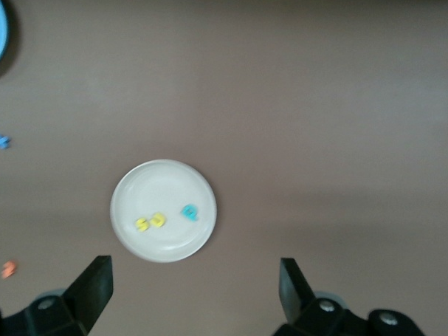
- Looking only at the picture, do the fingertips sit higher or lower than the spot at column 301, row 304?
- Higher.
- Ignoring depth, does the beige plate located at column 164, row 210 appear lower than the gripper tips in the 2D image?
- No.
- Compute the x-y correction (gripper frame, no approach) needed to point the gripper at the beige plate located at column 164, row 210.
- 9.0 cm left and 8.6 cm down.
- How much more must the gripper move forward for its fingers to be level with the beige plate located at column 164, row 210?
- 39.3 cm.
